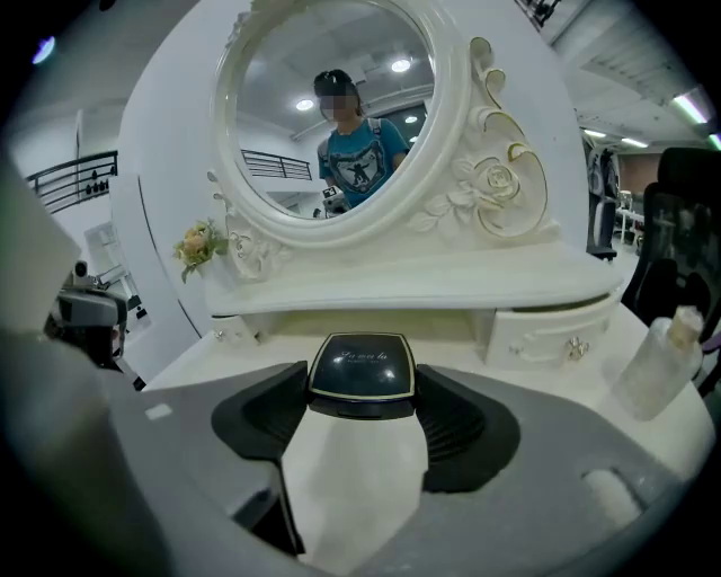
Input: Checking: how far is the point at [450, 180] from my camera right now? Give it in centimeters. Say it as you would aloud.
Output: nineteen centimetres
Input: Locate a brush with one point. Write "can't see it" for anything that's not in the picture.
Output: can't see it
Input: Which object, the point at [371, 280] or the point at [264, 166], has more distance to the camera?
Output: the point at [264, 166]
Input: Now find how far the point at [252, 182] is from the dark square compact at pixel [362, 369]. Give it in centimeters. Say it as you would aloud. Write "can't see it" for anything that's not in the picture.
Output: forty-five centimetres
